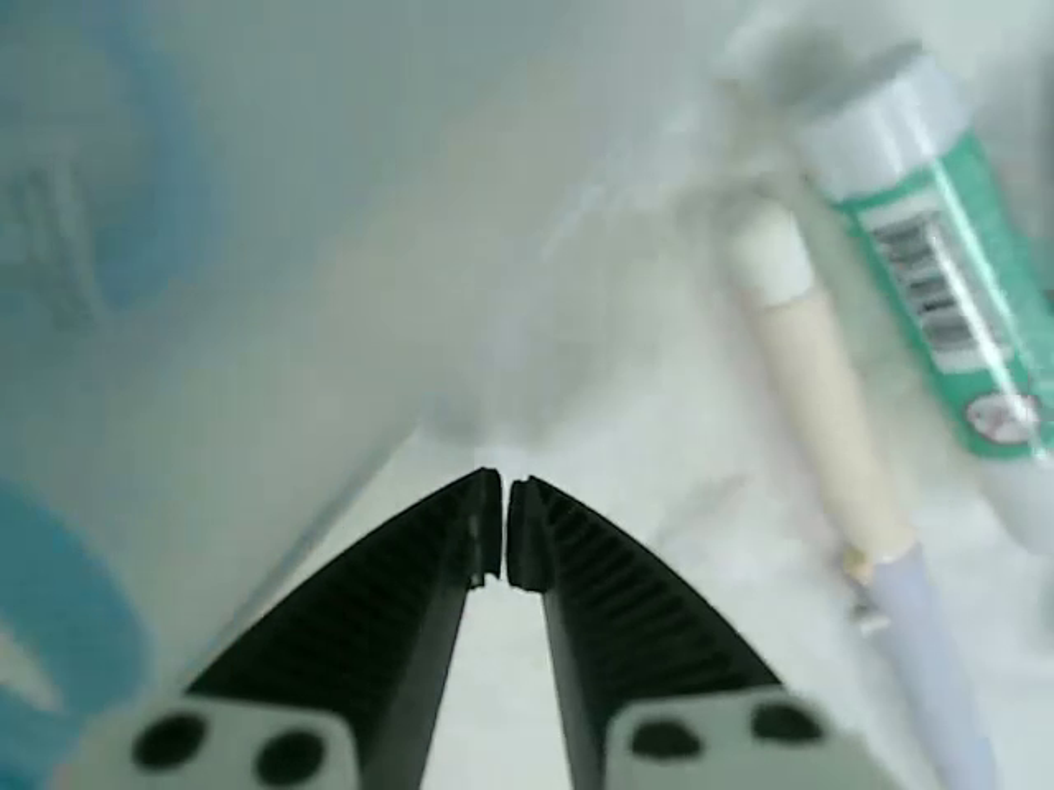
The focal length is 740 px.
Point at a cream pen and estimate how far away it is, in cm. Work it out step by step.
Location: (796, 325)
Edges: (828, 511), (892, 487)
Size in pixels = sqrt((892 - 828)^2 + (511 - 487)^2) = 68 px
True size ≈ 1.1 cm
Depth = focal length * true size / size in pixels = 740 * 1.1 / 68 = 12.0 cm
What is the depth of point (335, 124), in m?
0.113
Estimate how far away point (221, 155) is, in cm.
11.4
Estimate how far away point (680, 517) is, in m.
0.136
